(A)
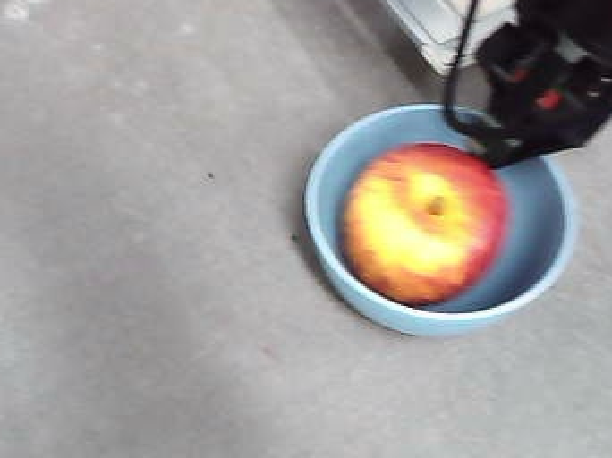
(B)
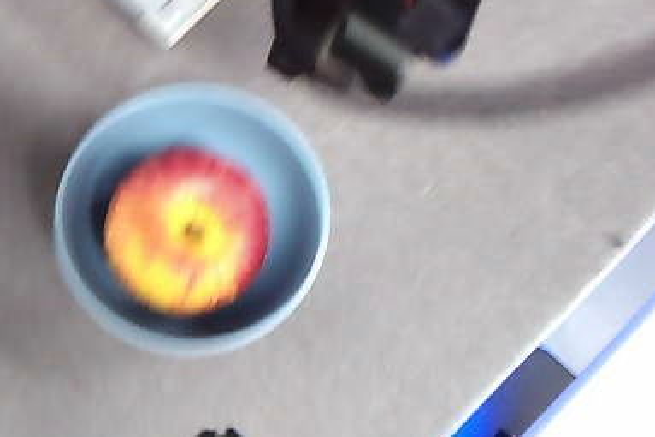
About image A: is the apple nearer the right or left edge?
right
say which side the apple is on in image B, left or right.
left
